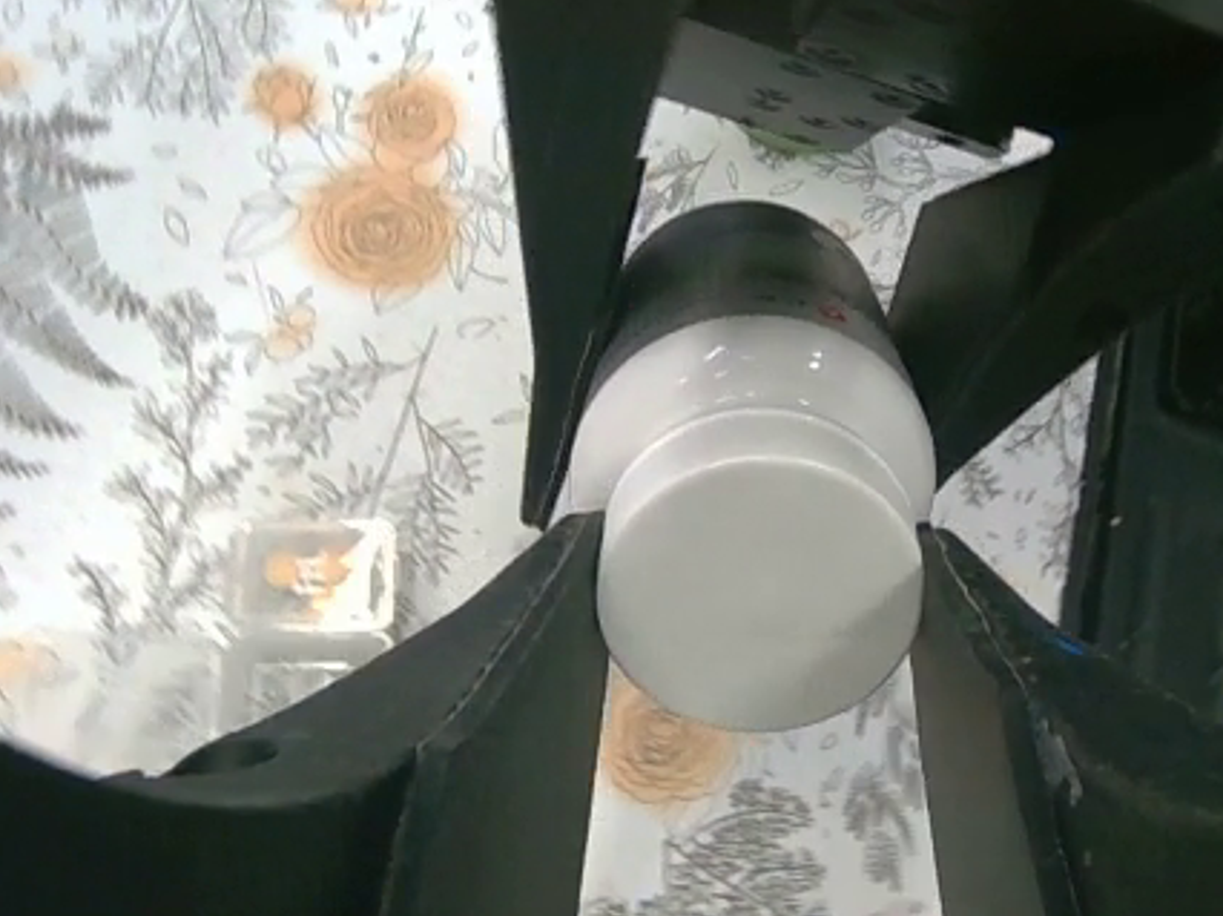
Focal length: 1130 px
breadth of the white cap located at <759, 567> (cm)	3.7
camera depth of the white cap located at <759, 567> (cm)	12.9
